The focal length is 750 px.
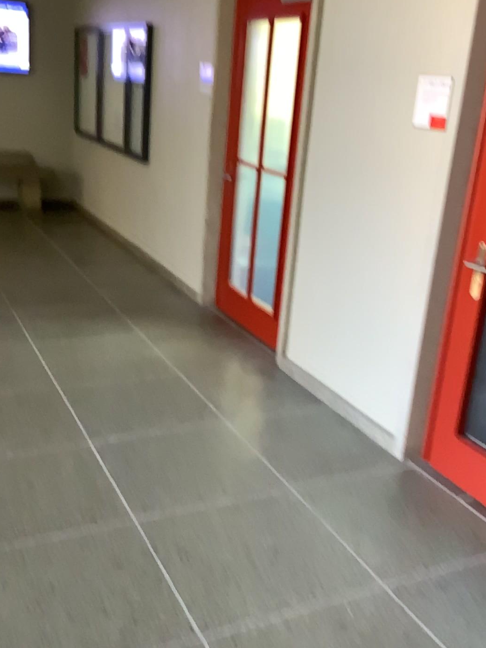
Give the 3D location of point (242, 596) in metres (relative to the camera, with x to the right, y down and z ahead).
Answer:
(0.00, 0.93, 2.54)

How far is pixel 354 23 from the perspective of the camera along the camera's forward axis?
3.69 m

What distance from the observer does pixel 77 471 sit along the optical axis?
325 centimetres

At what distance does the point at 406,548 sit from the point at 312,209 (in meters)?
1.99

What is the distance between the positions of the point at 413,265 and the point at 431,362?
0.45 metres

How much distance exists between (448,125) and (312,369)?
1650 mm

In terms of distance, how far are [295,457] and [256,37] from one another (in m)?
2.68

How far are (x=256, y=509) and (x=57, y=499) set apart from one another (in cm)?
80

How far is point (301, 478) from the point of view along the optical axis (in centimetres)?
333

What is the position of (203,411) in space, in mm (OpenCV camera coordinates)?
(-204, 459, 3926)

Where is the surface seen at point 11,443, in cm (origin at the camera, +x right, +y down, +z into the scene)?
(-106, 55, 348)

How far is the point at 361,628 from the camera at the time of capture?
2.42 meters

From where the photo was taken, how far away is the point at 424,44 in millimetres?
3225

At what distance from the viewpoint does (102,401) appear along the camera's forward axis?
3964 millimetres

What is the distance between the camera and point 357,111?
147 inches

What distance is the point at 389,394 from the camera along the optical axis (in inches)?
143

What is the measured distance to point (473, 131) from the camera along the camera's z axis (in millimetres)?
3068

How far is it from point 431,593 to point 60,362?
103 inches
